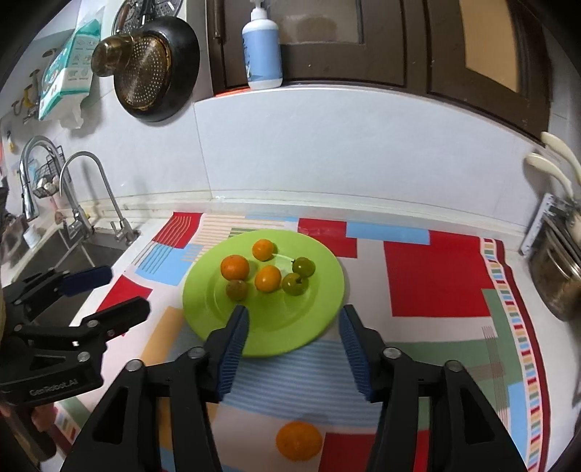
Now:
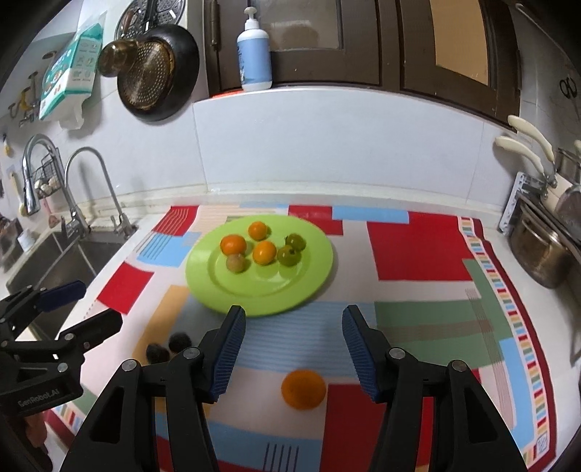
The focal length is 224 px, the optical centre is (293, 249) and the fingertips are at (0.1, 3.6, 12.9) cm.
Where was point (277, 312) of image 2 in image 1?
[280, 352]
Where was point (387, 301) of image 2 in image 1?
[400, 341]
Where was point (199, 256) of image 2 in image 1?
[199, 276]
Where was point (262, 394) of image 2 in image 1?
[259, 440]
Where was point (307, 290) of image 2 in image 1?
[313, 327]
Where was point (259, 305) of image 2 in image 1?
[261, 342]
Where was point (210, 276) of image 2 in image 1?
[209, 301]
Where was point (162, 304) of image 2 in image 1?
[158, 328]
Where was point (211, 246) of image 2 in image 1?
[212, 265]
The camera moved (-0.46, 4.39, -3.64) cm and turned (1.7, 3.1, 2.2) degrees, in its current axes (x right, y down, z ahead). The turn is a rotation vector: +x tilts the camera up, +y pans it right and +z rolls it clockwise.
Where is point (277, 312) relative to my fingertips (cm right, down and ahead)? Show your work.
Same point in image 1: (280, 352)
Lens distortion: too large to triangulate
Depth by eye ~ 24.6 cm
Right of the camera ~ -1.9 cm
Down from the camera ~ 7.0 cm
Offset = (right, down, depth) - fingertips = (-1.9, 7.0, 24.6) - (0.1, 3.6, 12.9) = (-2.0, 3.4, 11.7) cm
Between the fingers? no
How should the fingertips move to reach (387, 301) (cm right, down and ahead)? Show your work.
Same point in image 1: (400, 341)
Lens distortion: too large to triangulate
Depth by eye ~ 26.8 cm
Right of the camera ~ 12.2 cm
Down from the camera ~ 6.8 cm
Offset = (right, down, depth) - fingertips = (12.2, 6.8, 26.8) - (0.1, 3.6, 12.9) = (12.1, 3.2, 13.9) cm
Between the fingers? no
